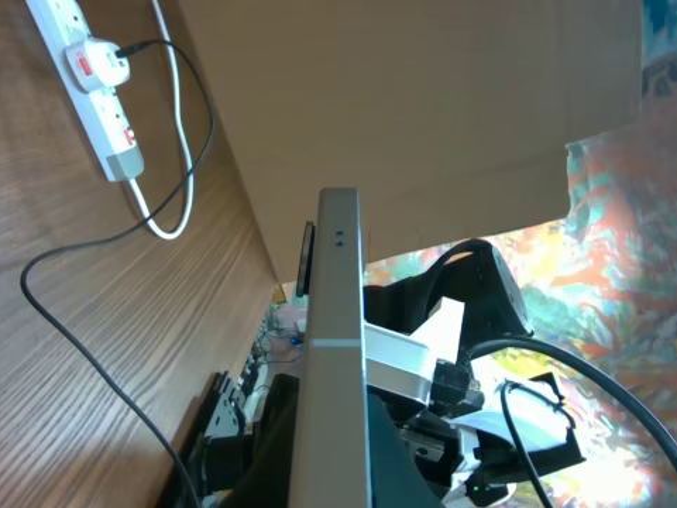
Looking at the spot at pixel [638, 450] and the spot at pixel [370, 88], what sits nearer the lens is the spot at pixel [370, 88].
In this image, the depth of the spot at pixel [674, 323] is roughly two hundred sixty-six centimetres.
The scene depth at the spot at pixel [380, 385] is seventeen centimetres.
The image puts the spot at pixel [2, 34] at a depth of forty-two centimetres.
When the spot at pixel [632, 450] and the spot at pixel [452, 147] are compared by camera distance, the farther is the spot at pixel [632, 450].
